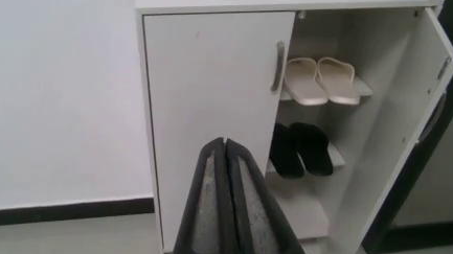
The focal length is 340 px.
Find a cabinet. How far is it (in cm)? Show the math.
Position in the image: (209, 88)
Edges: (148, 132), (420, 132)
Size in the image = 420 - 148 = 272 px
True size ~ 53.9 cm
Distance = focal length * true size / size in the image = 340 * 53.9 / 272 = 67.4 cm
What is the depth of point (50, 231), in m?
1.201
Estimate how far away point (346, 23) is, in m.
0.889
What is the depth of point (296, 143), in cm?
96.3
